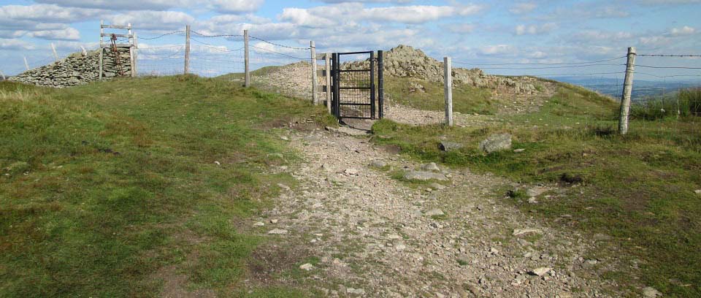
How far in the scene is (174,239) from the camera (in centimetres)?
555

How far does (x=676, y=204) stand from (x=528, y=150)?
3633 mm

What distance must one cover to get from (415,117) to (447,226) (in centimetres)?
950

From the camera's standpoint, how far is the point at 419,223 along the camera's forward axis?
6914 mm

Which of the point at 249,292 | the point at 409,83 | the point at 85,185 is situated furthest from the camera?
the point at 409,83

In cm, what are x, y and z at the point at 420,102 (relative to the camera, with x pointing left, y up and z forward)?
(-259, 172, 1908)

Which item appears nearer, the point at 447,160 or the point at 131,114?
the point at 447,160

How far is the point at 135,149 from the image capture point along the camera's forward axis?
952cm

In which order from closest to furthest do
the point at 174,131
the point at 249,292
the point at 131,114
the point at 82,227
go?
1. the point at 249,292
2. the point at 82,227
3. the point at 174,131
4. the point at 131,114

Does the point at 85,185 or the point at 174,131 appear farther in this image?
the point at 174,131

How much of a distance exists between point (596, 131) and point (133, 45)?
20.0 meters

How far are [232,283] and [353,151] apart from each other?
7.15 m

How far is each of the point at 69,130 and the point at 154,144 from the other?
5.44 ft

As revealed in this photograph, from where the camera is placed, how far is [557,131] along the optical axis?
11.2 metres

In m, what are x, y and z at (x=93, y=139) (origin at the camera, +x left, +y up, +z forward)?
(4.82, 0.19, 9.64)

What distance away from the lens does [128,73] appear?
25.1m

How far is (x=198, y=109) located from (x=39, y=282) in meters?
11.3

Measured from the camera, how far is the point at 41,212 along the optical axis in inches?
227

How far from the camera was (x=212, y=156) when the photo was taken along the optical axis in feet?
32.3

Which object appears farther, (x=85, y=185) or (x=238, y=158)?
(x=238, y=158)

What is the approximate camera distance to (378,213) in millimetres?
7293

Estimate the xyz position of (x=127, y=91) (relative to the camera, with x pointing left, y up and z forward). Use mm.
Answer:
(7841, 2015, 18031)

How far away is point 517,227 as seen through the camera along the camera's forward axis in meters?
6.77
